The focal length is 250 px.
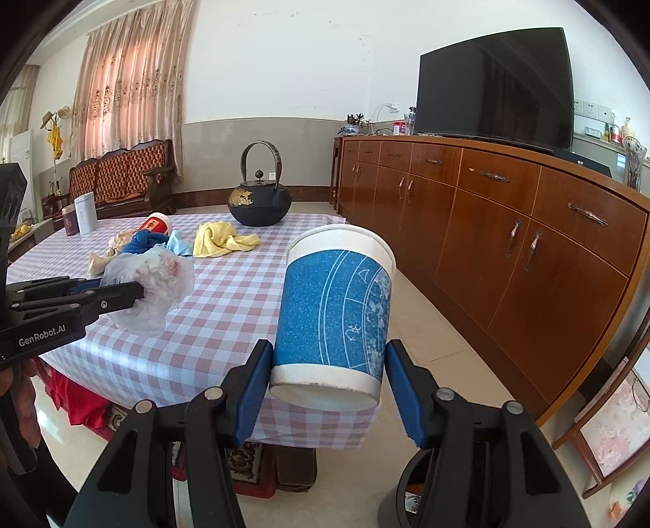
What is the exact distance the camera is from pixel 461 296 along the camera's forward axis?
91.4cm

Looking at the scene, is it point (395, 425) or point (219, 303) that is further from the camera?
point (395, 425)

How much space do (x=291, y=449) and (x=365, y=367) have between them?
0.338 meters

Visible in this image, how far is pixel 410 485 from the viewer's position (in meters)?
0.401

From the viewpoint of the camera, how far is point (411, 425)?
0.071 meters

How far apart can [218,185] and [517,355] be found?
2879 mm

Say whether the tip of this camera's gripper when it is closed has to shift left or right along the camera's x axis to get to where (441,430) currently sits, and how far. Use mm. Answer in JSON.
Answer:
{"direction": "right", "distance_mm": 34}

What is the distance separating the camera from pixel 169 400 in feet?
0.628

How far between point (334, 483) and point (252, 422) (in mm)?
557

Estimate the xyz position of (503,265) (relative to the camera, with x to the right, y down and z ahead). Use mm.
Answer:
(592, -47, 688)

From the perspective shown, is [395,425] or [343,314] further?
[395,425]

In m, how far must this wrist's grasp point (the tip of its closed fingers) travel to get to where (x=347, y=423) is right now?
0.115

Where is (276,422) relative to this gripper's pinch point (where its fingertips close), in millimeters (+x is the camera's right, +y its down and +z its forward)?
(-49, 96, 72)

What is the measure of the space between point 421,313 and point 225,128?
255.9 cm

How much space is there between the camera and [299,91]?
211.9cm

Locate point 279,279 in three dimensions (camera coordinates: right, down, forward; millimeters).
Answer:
(-66, 0, 336)

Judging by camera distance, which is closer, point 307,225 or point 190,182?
point 307,225

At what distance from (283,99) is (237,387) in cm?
288.1

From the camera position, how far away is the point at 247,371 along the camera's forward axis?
0.087 meters

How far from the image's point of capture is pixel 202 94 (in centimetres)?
186.4

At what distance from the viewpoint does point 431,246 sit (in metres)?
1.082

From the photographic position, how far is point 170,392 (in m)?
0.188

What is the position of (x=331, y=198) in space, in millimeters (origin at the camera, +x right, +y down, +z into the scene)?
(36, -904, 2668)

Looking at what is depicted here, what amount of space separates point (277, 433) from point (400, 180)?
1.350 meters

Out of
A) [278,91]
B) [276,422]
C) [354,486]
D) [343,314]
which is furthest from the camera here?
[278,91]

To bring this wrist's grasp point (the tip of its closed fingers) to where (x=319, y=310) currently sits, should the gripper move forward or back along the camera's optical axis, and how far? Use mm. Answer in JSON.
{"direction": "back", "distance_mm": 24}

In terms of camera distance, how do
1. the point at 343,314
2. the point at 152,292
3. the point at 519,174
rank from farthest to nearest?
the point at 519,174
the point at 152,292
the point at 343,314
